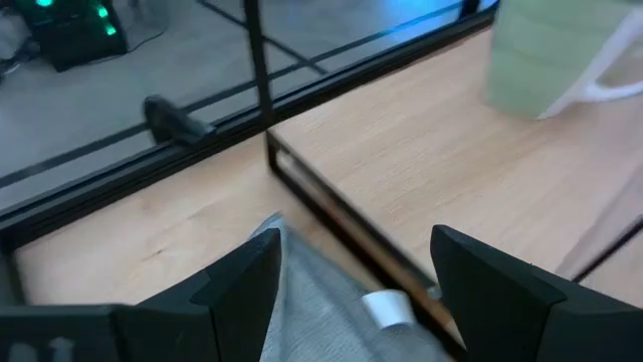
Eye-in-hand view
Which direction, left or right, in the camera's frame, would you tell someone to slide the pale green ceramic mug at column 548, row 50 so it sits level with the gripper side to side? Left.
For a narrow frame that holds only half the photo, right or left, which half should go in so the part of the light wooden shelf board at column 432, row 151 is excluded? Left.
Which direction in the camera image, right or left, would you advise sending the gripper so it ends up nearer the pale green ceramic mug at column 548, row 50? Right.
